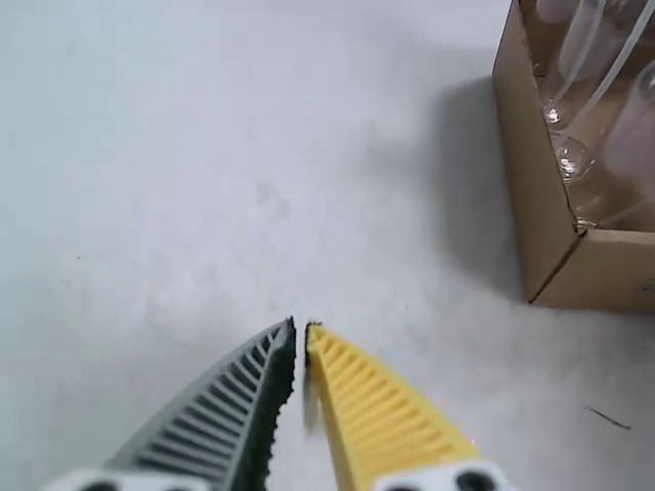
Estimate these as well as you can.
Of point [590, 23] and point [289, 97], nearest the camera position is point [590, 23].
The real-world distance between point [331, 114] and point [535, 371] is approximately 16.9 cm.
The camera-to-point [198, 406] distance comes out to 9.3 cm.
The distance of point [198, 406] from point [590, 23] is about 19.1 cm.
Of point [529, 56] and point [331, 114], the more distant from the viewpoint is point [331, 114].
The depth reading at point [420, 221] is 21.9 cm.
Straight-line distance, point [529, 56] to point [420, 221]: 8.5 cm.
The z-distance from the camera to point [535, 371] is 17.7 cm.
